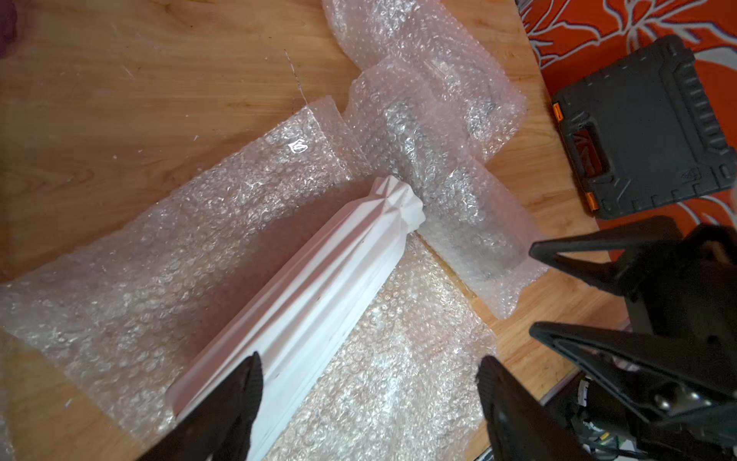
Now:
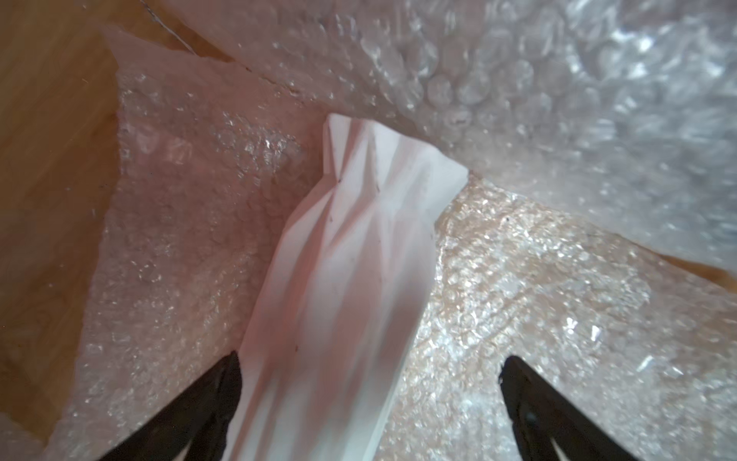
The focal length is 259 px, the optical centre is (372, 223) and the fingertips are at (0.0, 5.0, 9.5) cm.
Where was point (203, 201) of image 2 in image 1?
[293, 173]
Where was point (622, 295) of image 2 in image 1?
[454, 318]
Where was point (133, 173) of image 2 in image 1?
[268, 140]
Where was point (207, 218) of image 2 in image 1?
[288, 182]
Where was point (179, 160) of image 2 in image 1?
[294, 149]
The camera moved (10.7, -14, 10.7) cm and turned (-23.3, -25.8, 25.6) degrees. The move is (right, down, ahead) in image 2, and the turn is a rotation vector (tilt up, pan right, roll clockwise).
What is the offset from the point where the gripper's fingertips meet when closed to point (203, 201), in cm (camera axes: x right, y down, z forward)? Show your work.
Same point in image 1: (293, 173)
Lens distortion: small
Without the rotation = (293, 173) rotated by (23.3, 25.8, -25.6) degrees = (367, 75)
Shift in x = 367 - 203 = 164 px
Pixels from centre = 367 - 372 = -5 px
Depth = (focal length * move right - pixels from centre * move ahead) / shift = (259 * 10.7 - (-5) * 10.7) / 164 = (2771.3 - (-53.5)) / 164 = 2824.8 / 164 = 17.2 cm
Right of the camera: about -11.3 cm
Down from the camera: about -1.3 cm
Offset = (right, down, depth) - fingertips = (-11.3, -1.3, 17.2) - (0.0, 5.0, 9.5) = (-11.3, -6.3, 7.7) cm
Between the fingers? no
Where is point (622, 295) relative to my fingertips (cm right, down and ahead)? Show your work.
Same point in image 1: (454, 318)
Lens distortion: small
Without the rotation = (454, 318) rotated by (23.3, 25.8, -25.6) degrees = (628, 134)
Shift in y = 134 - 295 = -161 px
Pixels from centre = 134 - 223 = -89 px
Depth = (focal length * move down - pixels from centre * move ahead) / shift = (259 * (-14) - (-89) * 10.7) / (-161) = (-3626 - (-952.3)) / (-161) = -2673.7 / (-161) = 16.6 cm
Right of the camera: about 16.1 cm
Down from the camera: about 4.3 cm
Offset = (right, down, depth) - fingertips = (16.1, 4.3, 16.6) - (0.0, 5.0, 9.5) = (16.1, -0.7, 7.1) cm
Between the fingers? no
